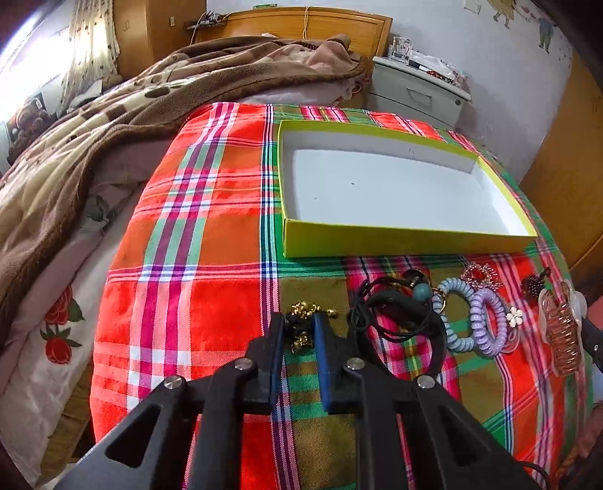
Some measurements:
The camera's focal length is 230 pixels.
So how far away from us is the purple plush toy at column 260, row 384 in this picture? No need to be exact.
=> I don't see a purple plush toy.
